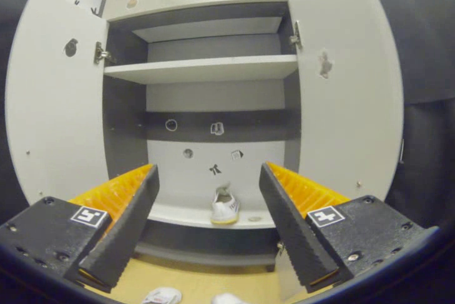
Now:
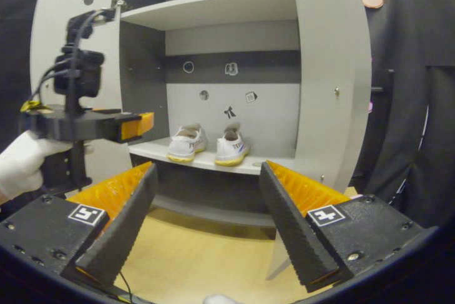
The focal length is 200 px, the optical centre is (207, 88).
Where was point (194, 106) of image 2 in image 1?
[177, 163]
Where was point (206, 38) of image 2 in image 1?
[191, 94]
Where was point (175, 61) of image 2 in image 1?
[157, 118]
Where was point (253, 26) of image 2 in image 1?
[241, 84]
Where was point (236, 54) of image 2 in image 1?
[222, 114]
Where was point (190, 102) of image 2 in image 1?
[173, 160]
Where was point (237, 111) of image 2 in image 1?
[223, 168]
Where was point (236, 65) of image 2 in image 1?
[222, 125]
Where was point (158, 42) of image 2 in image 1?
[138, 97]
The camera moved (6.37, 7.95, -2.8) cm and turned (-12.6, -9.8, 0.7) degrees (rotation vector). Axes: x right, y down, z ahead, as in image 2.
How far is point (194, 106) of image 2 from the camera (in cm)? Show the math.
Match in image 1: (177, 163)
Lens distortion: too large to triangulate
Estimated depth ≈ 75.8 cm
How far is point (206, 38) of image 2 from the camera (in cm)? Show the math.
Match in image 1: (191, 94)
Lens distortion: too large to triangulate
Estimated depth ≈ 70.9 cm
